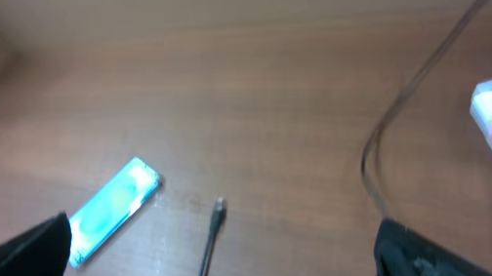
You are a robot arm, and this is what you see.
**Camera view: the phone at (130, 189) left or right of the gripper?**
left

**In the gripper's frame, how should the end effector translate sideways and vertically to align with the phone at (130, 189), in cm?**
left: 13.0, down: 20.0

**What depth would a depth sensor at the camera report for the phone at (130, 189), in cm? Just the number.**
43.4

